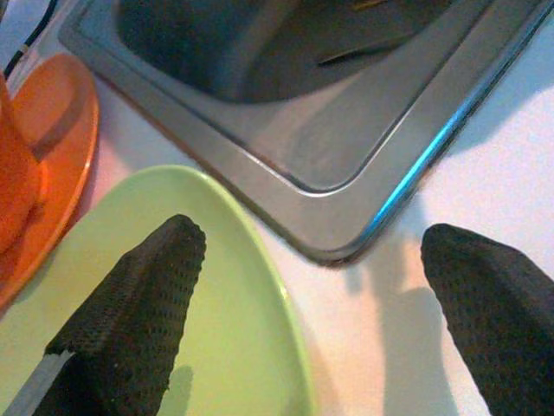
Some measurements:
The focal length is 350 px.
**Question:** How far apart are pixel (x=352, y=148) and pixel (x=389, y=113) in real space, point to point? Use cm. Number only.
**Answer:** 2.1

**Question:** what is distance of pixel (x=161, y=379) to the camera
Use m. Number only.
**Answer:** 0.072

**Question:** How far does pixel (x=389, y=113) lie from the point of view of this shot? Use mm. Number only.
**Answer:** 149

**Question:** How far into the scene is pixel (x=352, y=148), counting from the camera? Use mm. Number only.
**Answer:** 152

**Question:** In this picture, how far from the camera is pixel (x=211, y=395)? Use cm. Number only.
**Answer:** 14.1

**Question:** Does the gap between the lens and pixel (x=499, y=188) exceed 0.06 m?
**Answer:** Yes

